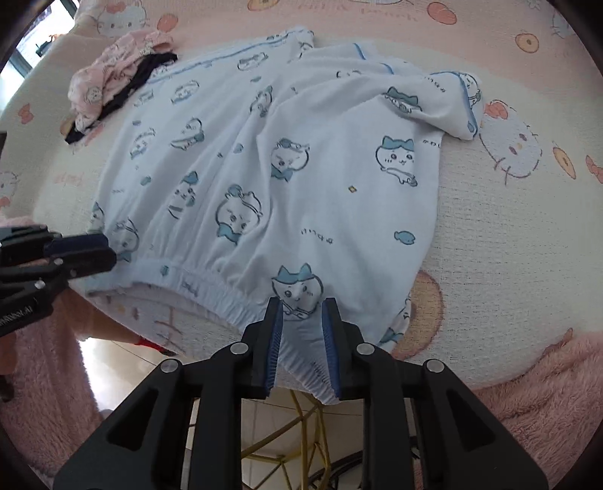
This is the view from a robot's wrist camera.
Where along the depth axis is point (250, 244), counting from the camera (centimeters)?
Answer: 14.1 centimeters
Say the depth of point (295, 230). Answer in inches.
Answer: 5.6 inches
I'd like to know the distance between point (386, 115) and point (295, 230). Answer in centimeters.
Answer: 12.2 centimeters
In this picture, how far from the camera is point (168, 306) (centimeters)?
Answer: 15.1 centimeters
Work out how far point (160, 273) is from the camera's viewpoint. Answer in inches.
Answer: 5.8 inches
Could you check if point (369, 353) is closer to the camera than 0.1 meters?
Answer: yes
